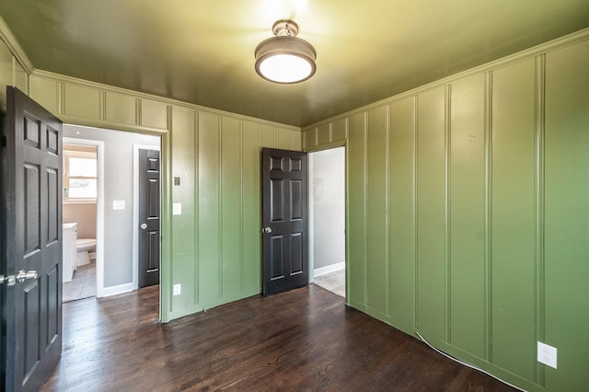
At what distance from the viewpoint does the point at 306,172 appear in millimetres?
3748

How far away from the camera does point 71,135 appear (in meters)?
3.22

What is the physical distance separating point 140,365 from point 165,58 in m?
2.44

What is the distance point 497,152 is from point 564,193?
0.48 meters

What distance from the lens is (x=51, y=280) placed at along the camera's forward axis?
1.91 metres

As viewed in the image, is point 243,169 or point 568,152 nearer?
point 568,152

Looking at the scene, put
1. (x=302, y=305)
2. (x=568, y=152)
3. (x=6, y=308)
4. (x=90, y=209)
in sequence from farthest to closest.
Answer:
(x=90, y=209) > (x=302, y=305) > (x=568, y=152) > (x=6, y=308)

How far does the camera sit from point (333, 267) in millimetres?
4496

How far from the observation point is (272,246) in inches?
135

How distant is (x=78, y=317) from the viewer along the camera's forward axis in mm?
2775

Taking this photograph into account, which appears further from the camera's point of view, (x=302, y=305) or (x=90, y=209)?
(x=90, y=209)

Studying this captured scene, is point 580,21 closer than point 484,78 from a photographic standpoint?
Yes

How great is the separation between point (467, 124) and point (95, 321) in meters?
4.19

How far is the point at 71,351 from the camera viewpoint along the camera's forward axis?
2186mm

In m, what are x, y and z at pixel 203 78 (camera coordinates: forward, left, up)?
(2.20, 0.81, 1.05)

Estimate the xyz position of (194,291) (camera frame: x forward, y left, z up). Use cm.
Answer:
(290, 118, -112)

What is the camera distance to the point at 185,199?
282cm

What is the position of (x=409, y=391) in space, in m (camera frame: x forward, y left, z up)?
(1.77, -0.83, -1.41)

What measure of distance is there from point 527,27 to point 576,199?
1128 mm

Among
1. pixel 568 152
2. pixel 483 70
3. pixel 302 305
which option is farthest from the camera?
pixel 302 305

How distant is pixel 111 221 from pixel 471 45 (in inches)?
173

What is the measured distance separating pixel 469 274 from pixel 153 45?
3.00 meters

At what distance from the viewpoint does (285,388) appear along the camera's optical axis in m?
1.79
